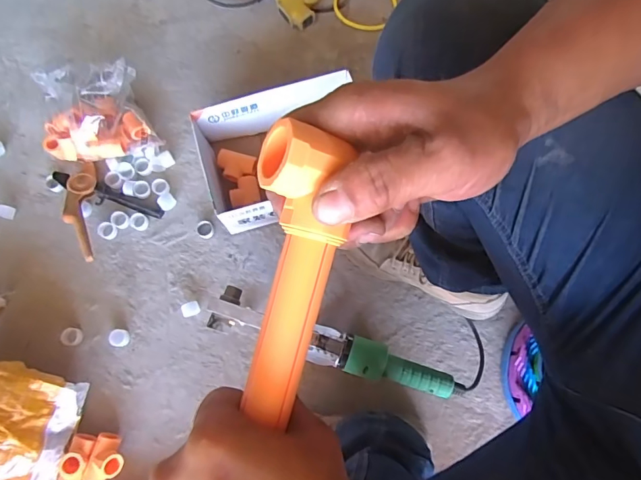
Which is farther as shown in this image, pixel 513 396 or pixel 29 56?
pixel 29 56

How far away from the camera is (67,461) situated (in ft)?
2.119

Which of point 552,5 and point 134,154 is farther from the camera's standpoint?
point 134,154

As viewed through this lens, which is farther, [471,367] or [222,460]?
[471,367]

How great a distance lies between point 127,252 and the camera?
0.783 m

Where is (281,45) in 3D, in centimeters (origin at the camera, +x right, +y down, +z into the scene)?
(-7.6, -38.2, 87.3)

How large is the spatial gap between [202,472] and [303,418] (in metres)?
0.060

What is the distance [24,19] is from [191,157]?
0.477 meters

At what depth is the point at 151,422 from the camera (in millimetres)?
705

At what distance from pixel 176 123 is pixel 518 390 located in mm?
739

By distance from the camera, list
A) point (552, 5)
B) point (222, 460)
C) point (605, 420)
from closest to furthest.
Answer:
point (222, 460) → point (552, 5) → point (605, 420)

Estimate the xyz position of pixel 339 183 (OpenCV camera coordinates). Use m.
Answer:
(0.008, -0.025, 0.194)

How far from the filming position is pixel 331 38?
0.880m

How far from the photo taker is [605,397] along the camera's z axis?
37.1 centimetres

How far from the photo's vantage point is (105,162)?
2.613 feet

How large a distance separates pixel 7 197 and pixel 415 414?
0.812 meters

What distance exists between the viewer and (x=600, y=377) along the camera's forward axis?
0.378 metres

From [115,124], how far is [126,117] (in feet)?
0.072

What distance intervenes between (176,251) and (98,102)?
280mm

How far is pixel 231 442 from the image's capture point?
0.189 m

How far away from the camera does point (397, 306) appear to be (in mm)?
748

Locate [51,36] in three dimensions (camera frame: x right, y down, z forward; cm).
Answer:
(-53.7, -40.6, 89.0)

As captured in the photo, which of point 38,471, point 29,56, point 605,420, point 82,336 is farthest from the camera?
point 29,56
